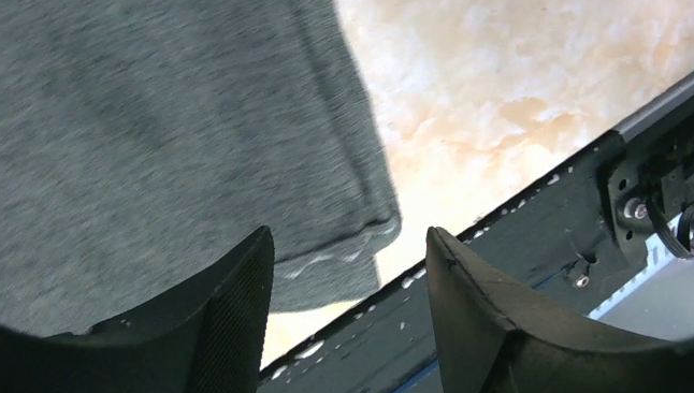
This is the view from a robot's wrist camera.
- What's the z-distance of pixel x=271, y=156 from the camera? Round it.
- about 18 centimetres
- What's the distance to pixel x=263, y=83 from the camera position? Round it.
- about 17 centimetres
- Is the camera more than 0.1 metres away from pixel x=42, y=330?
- yes
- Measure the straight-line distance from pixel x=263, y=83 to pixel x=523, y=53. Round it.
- about 13 centimetres
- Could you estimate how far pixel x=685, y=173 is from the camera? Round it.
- about 28 centimetres
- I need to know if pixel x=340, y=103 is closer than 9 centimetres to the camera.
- no
